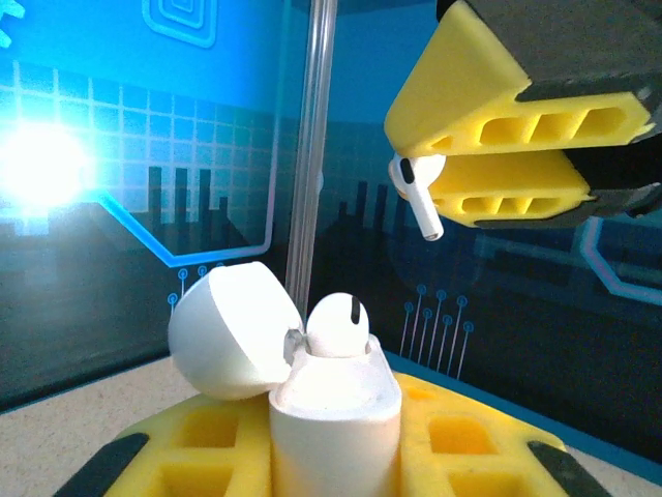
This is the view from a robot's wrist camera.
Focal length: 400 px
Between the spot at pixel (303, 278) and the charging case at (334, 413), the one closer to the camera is the charging case at (334, 413).
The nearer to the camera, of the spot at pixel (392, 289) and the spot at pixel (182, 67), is the spot at pixel (182, 67).
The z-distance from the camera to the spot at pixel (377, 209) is 0.742 m.
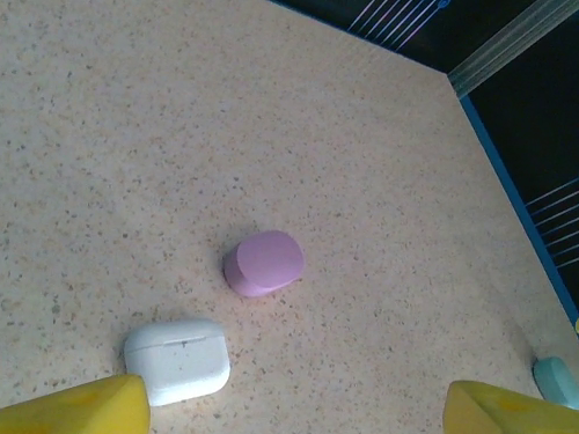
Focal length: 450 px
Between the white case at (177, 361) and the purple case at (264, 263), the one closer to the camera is the white case.
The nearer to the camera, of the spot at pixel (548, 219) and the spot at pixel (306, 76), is the spot at pixel (306, 76).
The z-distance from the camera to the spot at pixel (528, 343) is 0.519 m.
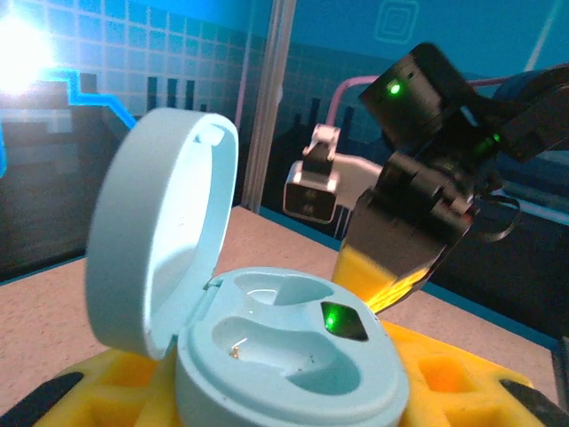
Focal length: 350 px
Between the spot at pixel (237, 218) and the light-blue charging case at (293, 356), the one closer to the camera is the light-blue charging case at (293, 356).
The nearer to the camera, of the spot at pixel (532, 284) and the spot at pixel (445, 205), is the spot at pixel (445, 205).
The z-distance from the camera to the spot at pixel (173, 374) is 0.060 m.
